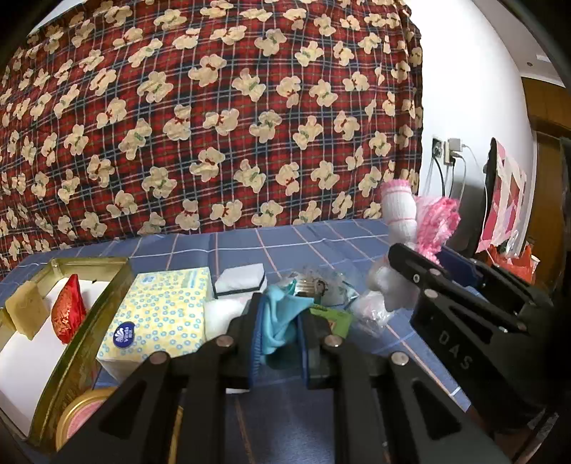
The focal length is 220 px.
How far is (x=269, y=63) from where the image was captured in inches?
14.04

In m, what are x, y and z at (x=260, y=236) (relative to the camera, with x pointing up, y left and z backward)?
(0.017, 0.041, -0.469)

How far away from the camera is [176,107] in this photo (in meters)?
0.335

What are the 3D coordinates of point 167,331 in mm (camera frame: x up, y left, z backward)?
(-67, 86, -143)

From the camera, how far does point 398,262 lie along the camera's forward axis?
0.134 m

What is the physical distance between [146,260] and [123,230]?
145 mm

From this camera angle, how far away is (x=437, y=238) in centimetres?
13.0

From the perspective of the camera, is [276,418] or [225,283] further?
[225,283]

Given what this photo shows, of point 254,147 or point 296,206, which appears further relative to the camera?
point 296,206

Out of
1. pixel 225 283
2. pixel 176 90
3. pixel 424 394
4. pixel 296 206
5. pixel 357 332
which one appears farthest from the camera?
pixel 296 206

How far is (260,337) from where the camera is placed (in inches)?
3.50

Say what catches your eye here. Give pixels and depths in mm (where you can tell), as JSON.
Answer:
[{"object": "teal cloth", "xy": [280, 317], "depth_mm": 99}, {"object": "yellow tissue pack", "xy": [160, 317], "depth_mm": 154}, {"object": "red bear-print cloth", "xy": [213, 125], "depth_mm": 383}, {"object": "red pouch", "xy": [69, 308]}, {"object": "round pink tin", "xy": [80, 414]}, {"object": "green packet", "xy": [329, 319]}]

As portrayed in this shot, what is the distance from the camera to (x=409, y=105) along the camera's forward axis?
45.6 cm

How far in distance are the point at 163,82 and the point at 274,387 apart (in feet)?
1.695

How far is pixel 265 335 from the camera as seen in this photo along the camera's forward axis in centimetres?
9.4

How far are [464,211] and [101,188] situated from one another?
4.058ft

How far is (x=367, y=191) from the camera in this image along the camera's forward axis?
0.568 meters

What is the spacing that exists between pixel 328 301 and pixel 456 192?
83.3 cm
